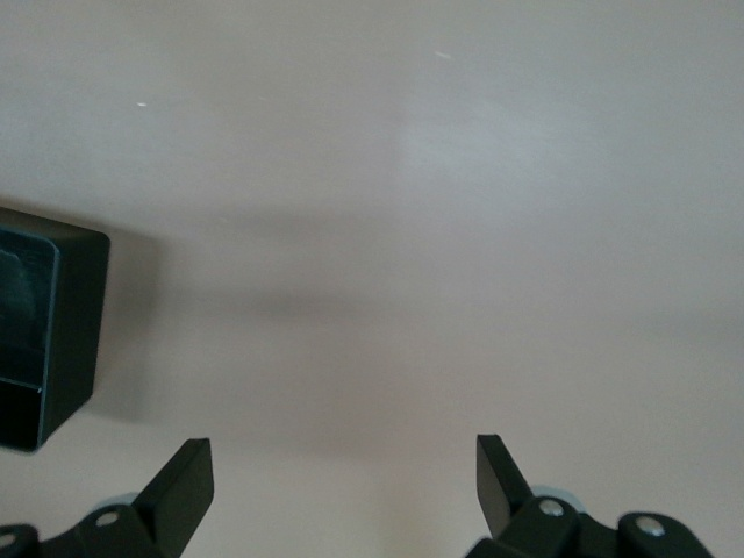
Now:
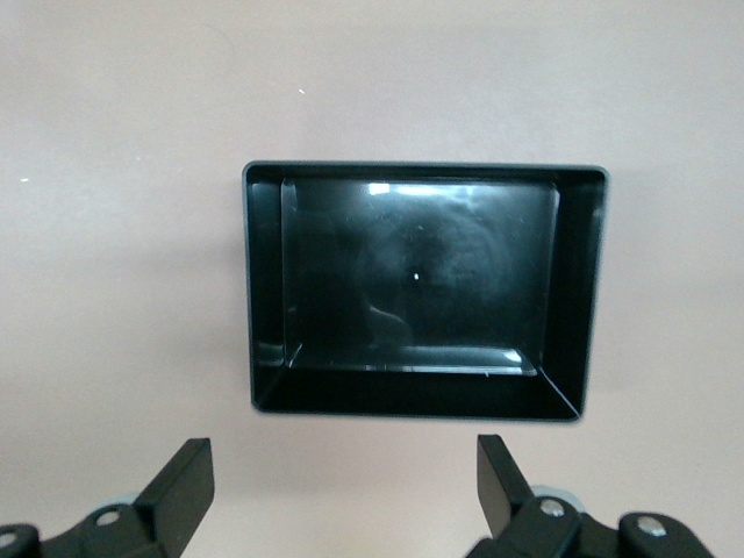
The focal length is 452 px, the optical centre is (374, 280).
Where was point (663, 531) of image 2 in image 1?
on the gripper
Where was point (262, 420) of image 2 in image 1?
[346, 378]
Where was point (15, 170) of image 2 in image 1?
[136, 92]
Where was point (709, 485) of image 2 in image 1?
out of view
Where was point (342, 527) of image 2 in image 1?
[405, 490]
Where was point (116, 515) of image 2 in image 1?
on the gripper
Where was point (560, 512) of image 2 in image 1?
on the gripper
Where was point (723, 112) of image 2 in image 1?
out of view
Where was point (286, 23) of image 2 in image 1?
out of view
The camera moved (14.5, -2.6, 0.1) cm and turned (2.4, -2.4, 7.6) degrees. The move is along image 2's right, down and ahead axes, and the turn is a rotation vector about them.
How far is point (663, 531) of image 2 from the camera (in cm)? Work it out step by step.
Same point in image 1: it moves with the camera, so can't triangulate
Depth by eye: about 9.2 cm
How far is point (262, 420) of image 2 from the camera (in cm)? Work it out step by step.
Same point in image 1: (346, 378)
Lens distortion: small
Without the rotation = (346, 378) rotated by (-2.4, 2.4, -7.6) degrees = (379, 399)
Shift in x = 379 - 262 = 117 px
Pixels from centre = 379 - 374 = 5 px
Depth = (focal length * move right - pixels from centre * move ahead) / shift = (452 * 14.5 - 5 * 0.1) / 117 = (6554 - 0.5) / 117 = 6553.5 / 117 = 56.0 cm
